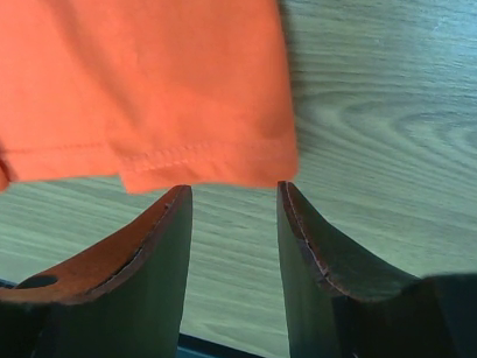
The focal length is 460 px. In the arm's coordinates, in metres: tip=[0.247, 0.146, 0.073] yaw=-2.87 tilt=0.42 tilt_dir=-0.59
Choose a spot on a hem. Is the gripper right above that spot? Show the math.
Hem: at (214, 163)
Going straight down, the gripper lands at: (256, 147)
Error right in the image ≈ -0.018 m
Error up in the image ≈ -0.012 m
Image right, in the arm's axes = (cos(yaw), sin(yaw)) = (cos(-2.87), sin(-2.87)) = (-0.963, -0.268)
Image up, in the arm's axes = (-sin(yaw), cos(yaw)) = (0.268, -0.963)
Move = error right × image right + error up × image up = -0.018 × (-0.963, -0.268) + (-0.012) × (0.268, -0.963) = (0.014, 0.016) m
Target = tip + move = (0.247, 0.146) + (0.014, 0.016) = (0.261, 0.162) m
Length of the move = √(0.014² + 0.016²) = 0.021 m
Lined up (within 0.02 m)? 0.021 ≥ 0.02, so no
